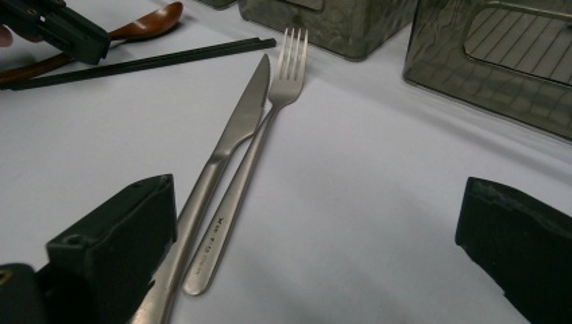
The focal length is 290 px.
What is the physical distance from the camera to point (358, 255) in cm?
13.5

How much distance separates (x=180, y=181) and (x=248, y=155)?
0.144 ft

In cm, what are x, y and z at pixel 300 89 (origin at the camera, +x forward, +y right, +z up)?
(21.2, 1.1, 5.2)

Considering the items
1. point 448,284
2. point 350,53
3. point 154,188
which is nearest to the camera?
point 154,188

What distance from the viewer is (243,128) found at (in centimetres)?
19.4

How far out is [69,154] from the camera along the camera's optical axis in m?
0.205

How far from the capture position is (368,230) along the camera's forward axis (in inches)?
5.61

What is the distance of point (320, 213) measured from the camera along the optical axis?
151mm

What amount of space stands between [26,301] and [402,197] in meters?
0.146

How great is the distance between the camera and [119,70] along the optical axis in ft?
0.863

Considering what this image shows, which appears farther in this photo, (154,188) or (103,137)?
(103,137)

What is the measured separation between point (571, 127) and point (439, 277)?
0.115 meters

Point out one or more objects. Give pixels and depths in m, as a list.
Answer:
- steel knife (236,127): 0.196 m

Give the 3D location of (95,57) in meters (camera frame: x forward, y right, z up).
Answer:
(0.255, -0.167, 0.092)

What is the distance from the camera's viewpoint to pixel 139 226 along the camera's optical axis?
6.9cm

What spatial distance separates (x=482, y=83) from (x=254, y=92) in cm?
14.7

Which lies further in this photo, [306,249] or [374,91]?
[374,91]

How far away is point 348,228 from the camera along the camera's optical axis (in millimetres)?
144
